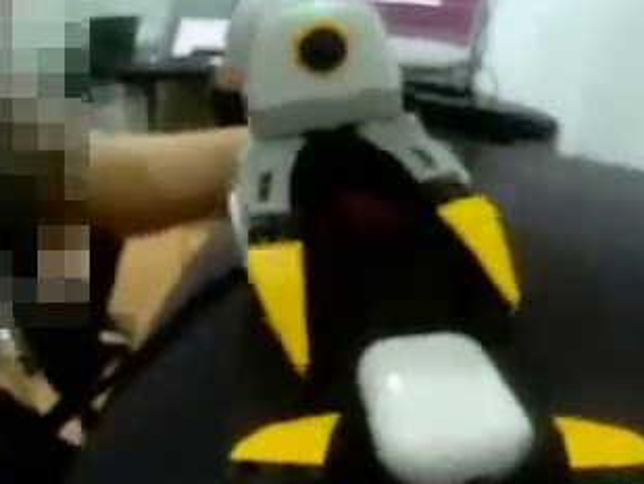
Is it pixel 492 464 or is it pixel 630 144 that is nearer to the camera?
pixel 492 464

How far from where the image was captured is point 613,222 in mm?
318

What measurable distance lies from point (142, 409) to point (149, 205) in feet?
0.673

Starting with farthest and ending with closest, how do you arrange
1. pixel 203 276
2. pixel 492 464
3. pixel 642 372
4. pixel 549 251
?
pixel 549 251
pixel 203 276
pixel 642 372
pixel 492 464

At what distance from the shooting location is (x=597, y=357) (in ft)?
0.497

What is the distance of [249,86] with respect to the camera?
7.86 inches

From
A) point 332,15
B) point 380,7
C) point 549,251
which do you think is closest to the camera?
point 332,15

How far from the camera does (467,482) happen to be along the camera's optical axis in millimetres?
91

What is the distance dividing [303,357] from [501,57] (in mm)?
1986

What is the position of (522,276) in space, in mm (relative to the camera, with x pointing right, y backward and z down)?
(106, -218, 19)

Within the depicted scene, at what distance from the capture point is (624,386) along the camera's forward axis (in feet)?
0.434

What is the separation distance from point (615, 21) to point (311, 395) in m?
1.173

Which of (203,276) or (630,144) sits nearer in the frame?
(203,276)

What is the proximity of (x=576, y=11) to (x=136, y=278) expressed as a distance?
5.891 feet

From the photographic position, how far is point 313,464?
0.084m

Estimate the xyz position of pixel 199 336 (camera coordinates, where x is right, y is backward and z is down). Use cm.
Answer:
(-4.9, -16.4, 3.6)

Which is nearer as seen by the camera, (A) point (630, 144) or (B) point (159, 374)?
(B) point (159, 374)

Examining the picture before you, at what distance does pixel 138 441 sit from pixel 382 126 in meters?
0.178

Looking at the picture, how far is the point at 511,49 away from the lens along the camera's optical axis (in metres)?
1.604

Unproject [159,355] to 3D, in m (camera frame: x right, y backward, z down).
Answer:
(-0.062, -0.152, 0.041)

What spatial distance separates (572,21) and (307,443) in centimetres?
141.3

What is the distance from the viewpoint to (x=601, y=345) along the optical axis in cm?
15.9

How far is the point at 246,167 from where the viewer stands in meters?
0.203
